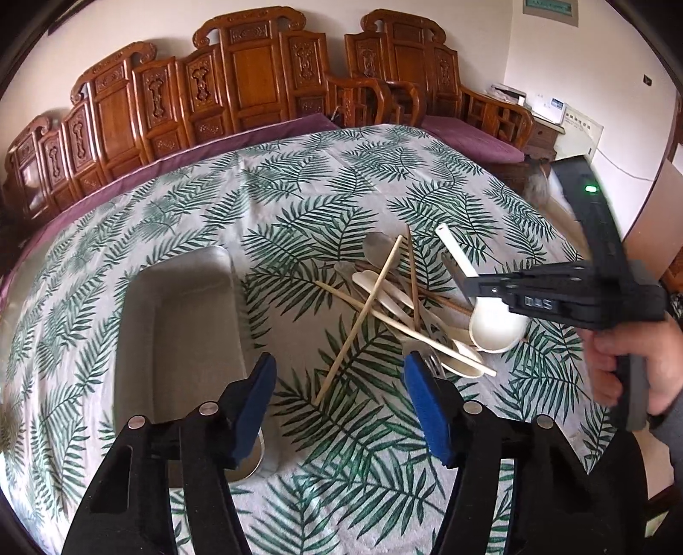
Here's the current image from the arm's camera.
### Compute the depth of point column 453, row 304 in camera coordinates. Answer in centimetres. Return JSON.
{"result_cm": 25.5}

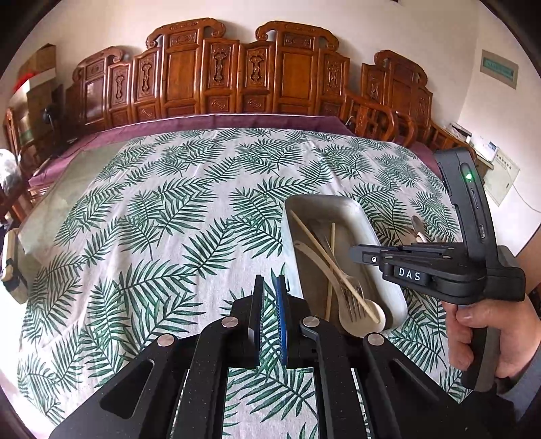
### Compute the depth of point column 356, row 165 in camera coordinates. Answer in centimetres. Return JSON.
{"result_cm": 50.6}

